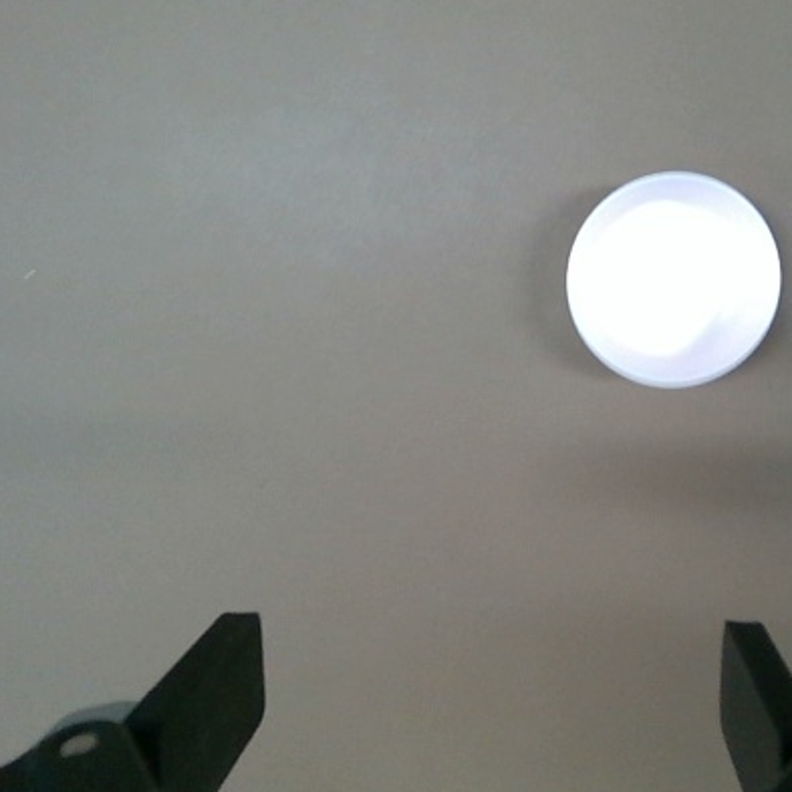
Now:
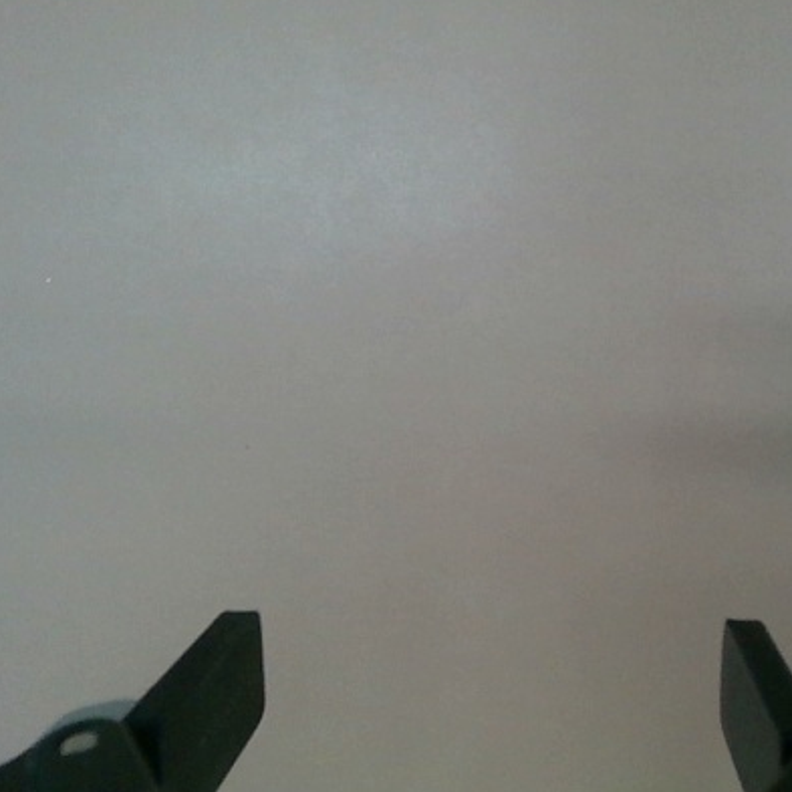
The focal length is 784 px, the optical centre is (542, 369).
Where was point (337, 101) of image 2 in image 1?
[393, 52]
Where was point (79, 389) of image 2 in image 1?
[64, 400]
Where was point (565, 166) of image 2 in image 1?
[675, 140]
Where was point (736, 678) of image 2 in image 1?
on the gripper
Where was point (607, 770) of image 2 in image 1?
out of view
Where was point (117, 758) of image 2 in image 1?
on the gripper
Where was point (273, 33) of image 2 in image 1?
out of view
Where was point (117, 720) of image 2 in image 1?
on the gripper
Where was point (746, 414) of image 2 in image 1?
out of view
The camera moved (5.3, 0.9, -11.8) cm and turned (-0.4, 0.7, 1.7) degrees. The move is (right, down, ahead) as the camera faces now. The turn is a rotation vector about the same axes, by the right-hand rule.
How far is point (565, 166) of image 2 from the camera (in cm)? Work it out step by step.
Same point in image 1: (675, 140)
Lens distortion: small
Corrected for the turn = (675, 140) rotated by (0.4, -0.7, -1.7) degrees = (659, 131)
Shift in x = 659 - 565 = 94 px
Pixels from centre = 659 - 542 = 117 px
Depth = (focal length · move right - pixels from centre · move ahead) / shift = (784 · 5.3 - 117 · (-11.8)) / 94 = (4155.2 - (-1380.6)) / 94 = 5535.8 / 94 = 58.9 cm
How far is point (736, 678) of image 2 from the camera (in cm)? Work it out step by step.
Same point in image 1: it moves with the camera, so can't triangulate
Depth by eye ≈ 14.0 cm
